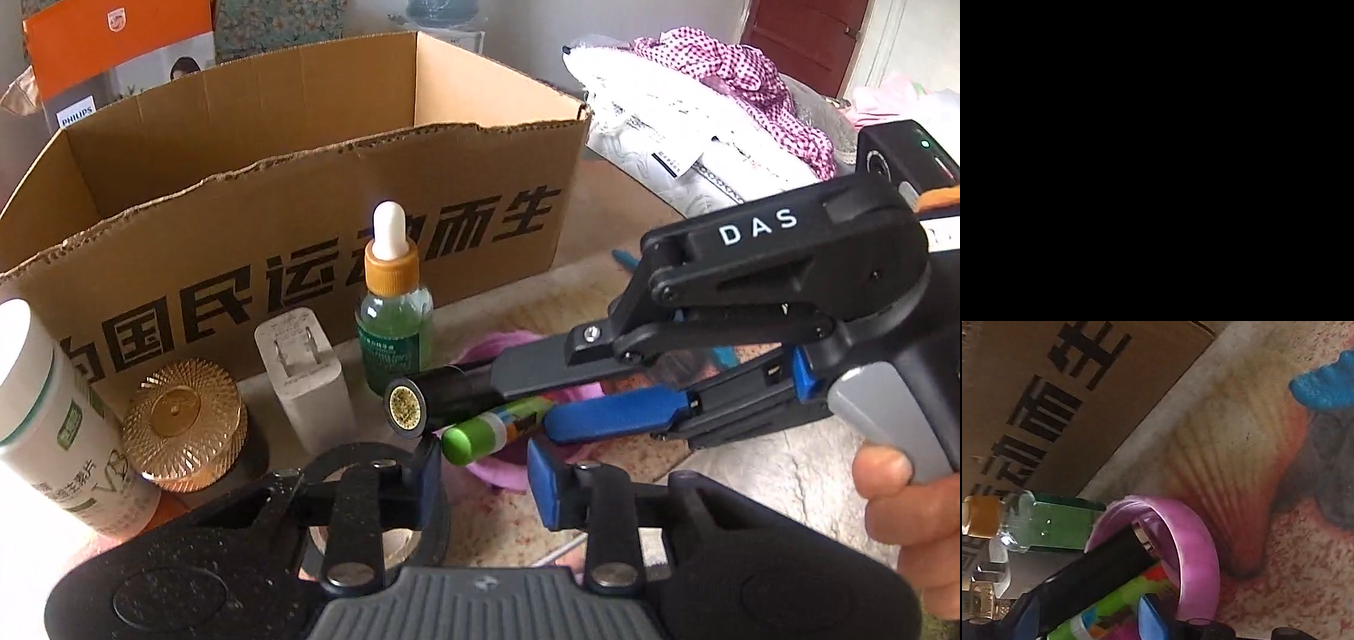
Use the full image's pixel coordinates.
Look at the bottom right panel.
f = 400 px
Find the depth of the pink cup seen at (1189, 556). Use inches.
5.9 inches
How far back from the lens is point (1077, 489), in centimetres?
25.7 centimetres
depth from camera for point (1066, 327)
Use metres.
0.155 metres
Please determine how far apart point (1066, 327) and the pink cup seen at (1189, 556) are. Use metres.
0.102 metres
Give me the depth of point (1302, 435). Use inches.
5.9 inches
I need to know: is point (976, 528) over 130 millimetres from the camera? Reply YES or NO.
YES
